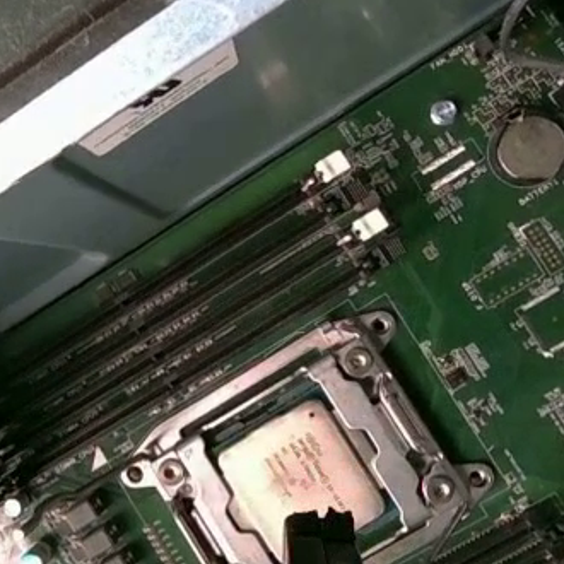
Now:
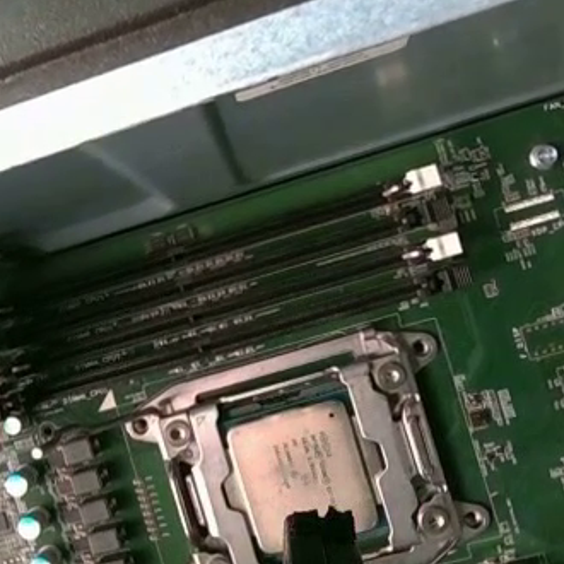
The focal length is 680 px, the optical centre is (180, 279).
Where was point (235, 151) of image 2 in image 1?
[131, 194]
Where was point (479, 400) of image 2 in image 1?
[450, 361]
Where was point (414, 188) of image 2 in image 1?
[326, 177]
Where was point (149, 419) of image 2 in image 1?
[141, 465]
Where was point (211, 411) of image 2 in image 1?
[196, 441]
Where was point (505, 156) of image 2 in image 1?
[407, 122]
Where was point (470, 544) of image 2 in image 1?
[482, 503]
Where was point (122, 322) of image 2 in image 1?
[90, 378]
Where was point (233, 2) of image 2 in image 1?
[12, 88]
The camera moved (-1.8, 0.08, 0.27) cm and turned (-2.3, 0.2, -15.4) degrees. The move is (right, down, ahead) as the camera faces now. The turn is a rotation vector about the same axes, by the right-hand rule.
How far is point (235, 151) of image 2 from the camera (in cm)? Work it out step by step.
Same point in image 1: (131, 194)
Lens distortion: small
Without the rotation = (131, 194) rotated by (2.3, -0.2, 15.4) degrees = (156, 156)
Shift in x = 156 - 235 = -79 px
Pixels from centre = 156 - 180 = -24 px
Depth = (focal length * move right - pixels from centre * move ahead) / shift = (680 * (-1.8) - (-24) * 0.27) / (-79) = (-1224 - (-6.48)) / (-79) = -1217.52 / (-79) = 15.4 cm
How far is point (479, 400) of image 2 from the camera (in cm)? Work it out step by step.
Same point in image 1: (450, 361)
Lens distortion: small
Without the rotation = (450, 361) rotated by (2.3, -0.2, 15.4) degrees = (418, 401)
Shift in x = 418 - 479 = -61 px
Pixels from centre = 418 - 180 = 238 px
Depth = (focal length * move right - pixels from centre * move ahead) / shift = (680 * (-1.8) - 238 * 0.27) / (-61) = (-1224 - 64.26) / (-61) = -1288.26 / (-61) = 21.1 cm
